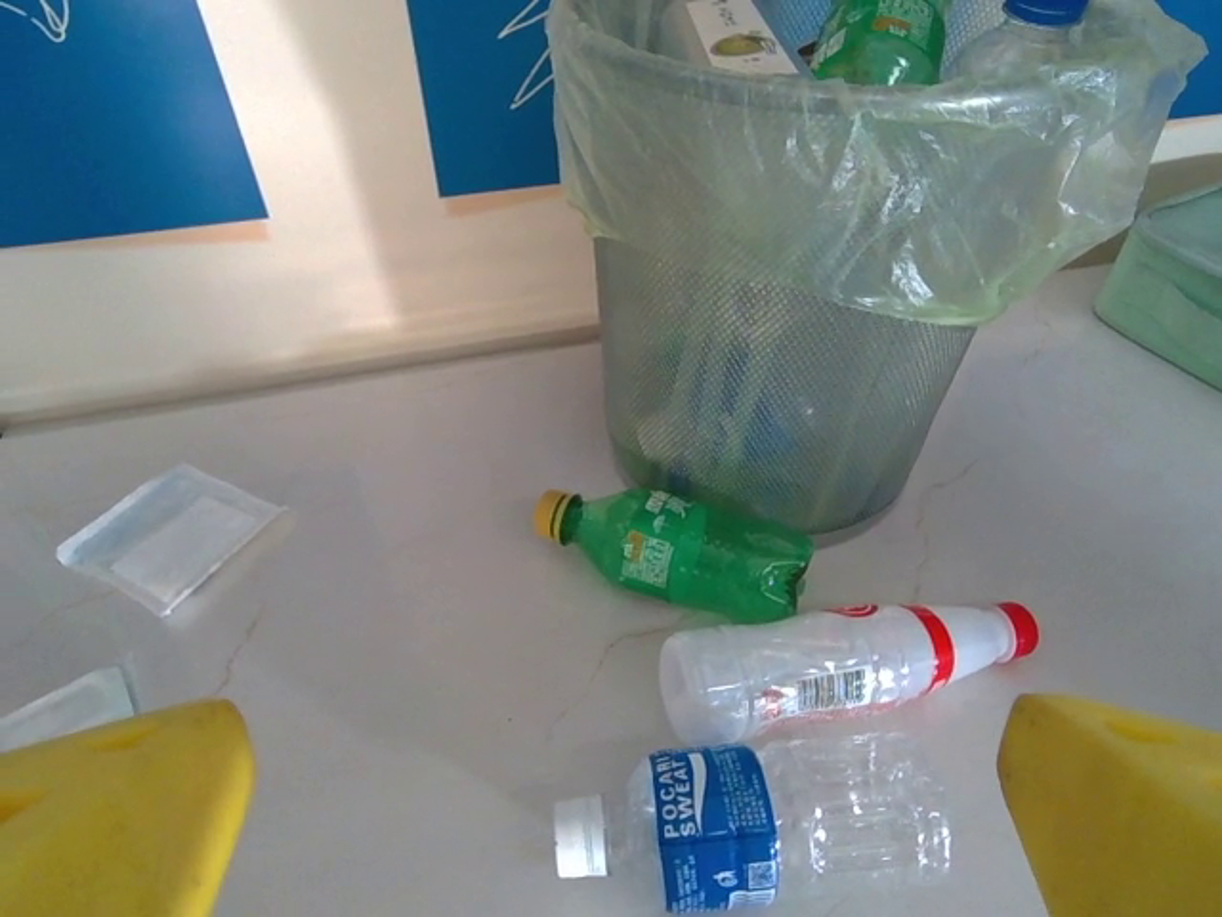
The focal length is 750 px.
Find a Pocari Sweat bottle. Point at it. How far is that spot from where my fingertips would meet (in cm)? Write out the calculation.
Where the fingertips would meet: at (624, 737), depth ≈ 9.4 cm
Pocari Sweat bottle: at (755, 833), depth ≈ 29.1 cm
Forward = object depth − fingertip depth = 29.1 − 9.4 = 19.7 cm
Right of the fingertips ≈ 5.4 cm
Down from the fingertips ≈ 11.2 cm
Total distance = √(forward² + right² + down²) = √(19.7² + 5.4² + 11.2²) = 23.3 cm
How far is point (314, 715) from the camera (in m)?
0.394
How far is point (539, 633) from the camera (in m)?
0.430
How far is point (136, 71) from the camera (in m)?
0.466
